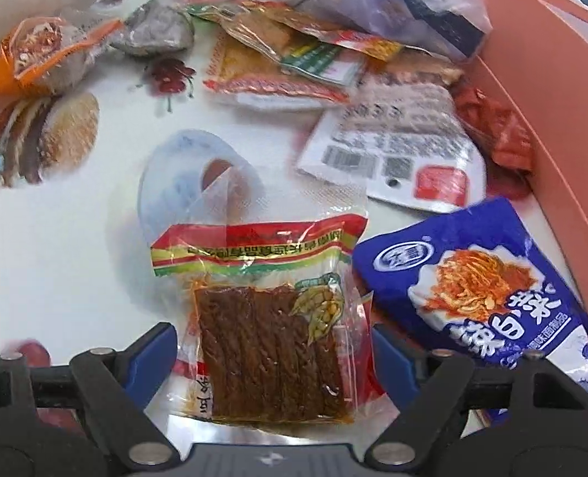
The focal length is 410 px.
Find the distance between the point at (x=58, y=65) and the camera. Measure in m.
0.225
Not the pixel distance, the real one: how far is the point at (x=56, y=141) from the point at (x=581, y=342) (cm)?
31.7
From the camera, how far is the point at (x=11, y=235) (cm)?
18.1
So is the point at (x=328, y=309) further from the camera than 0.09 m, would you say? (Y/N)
Y
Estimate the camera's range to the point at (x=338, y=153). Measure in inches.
10.1
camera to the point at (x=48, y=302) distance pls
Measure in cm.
16.5
